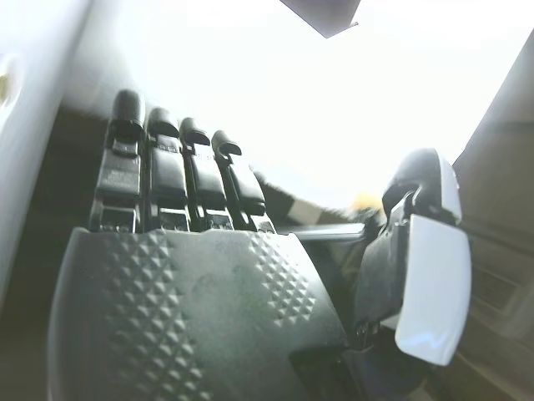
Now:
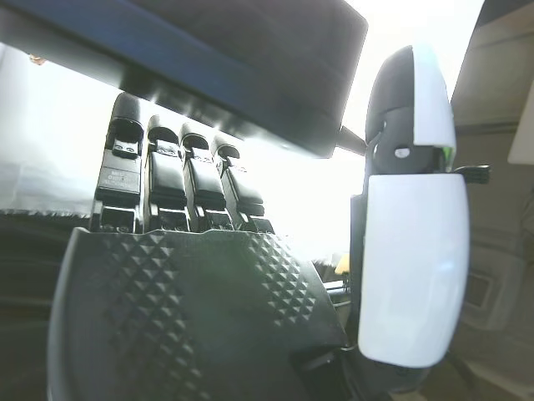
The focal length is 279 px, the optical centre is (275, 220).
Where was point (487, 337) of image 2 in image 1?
[503, 343]
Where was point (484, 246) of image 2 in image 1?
[517, 251]
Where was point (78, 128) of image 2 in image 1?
[155, 50]
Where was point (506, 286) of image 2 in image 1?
[533, 296]
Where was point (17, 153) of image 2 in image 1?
[106, 63]
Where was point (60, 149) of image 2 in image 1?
[138, 66]
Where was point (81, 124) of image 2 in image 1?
[157, 47]
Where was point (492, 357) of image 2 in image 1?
[504, 364]
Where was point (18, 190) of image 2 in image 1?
[102, 95]
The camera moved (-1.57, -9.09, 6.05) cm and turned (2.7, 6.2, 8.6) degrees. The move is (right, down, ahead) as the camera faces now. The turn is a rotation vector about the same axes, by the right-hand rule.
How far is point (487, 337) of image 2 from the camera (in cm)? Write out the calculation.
Same point in image 1: (503, 343)
Lens distortion: too large to triangulate
Depth ~ 151.7 cm
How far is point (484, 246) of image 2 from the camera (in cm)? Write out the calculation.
Same point in image 1: (517, 251)
Lens distortion: too large to triangulate
Depth ~ 155.1 cm
